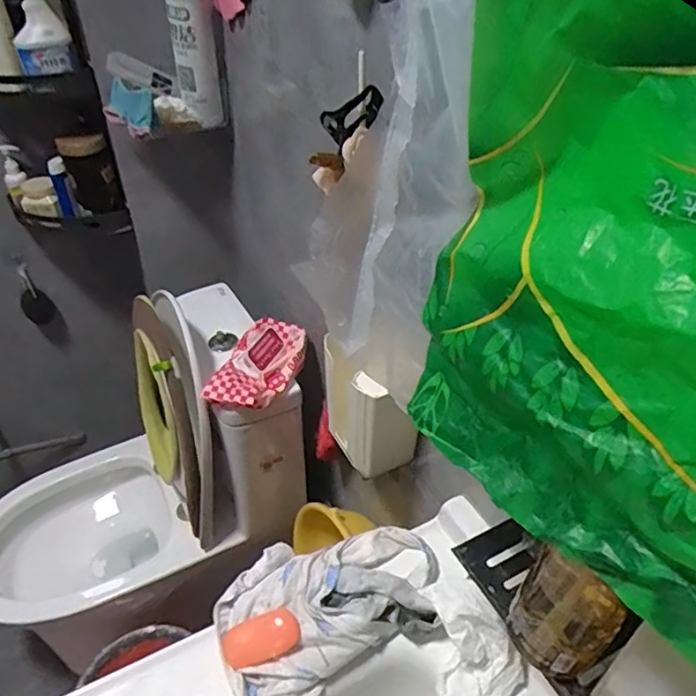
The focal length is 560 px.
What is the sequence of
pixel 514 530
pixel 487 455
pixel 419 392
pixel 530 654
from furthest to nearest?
pixel 514 530
pixel 530 654
pixel 419 392
pixel 487 455

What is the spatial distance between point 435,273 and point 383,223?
63 millimetres

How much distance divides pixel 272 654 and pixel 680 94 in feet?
1.83

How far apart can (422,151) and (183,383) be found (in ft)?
2.26

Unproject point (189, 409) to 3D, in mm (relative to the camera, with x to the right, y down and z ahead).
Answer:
(-262, 102, 918)

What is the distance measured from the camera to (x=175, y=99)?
3.473 feet

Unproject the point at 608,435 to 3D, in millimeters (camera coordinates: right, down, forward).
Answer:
(108, 36, 231)

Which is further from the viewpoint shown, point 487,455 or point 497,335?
point 487,455

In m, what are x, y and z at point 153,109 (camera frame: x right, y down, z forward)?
(-0.355, -0.435, 1.025)

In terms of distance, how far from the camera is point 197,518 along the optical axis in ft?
3.43

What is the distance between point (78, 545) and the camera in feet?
3.92

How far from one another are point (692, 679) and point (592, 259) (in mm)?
252

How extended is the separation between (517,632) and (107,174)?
1.08 metres

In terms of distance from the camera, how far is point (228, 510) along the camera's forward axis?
1056 millimetres

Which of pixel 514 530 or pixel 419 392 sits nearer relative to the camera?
pixel 419 392

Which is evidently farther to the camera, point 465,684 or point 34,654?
point 34,654

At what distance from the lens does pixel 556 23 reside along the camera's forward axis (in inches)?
8.47

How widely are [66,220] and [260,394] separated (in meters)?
0.59

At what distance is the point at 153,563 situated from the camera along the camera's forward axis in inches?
42.46

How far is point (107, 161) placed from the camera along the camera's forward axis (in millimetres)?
1088

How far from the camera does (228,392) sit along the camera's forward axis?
0.89m

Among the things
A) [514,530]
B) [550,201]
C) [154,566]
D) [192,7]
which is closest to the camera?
[550,201]

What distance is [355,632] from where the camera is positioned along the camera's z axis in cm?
56.2
